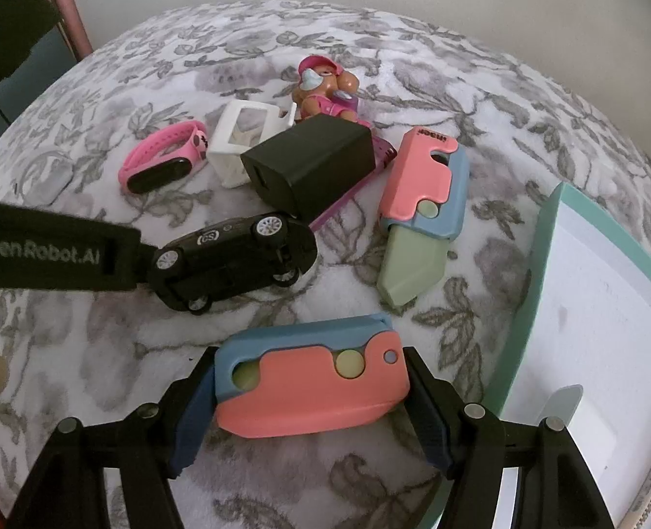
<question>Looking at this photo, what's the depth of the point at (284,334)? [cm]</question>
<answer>Around 10.4 centimeters.</answer>
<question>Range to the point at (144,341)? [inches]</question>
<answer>Around 4.9 inches.</answer>
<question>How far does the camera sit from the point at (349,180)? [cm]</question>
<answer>Around 13.5 centimeters.</answer>
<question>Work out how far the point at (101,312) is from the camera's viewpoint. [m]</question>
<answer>Around 0.130 meters.</answer>
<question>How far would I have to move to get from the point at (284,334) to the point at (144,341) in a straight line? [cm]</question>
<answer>Around 7.8 centimeters.</answer>
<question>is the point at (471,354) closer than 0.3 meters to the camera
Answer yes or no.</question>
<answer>Yes.</answer>
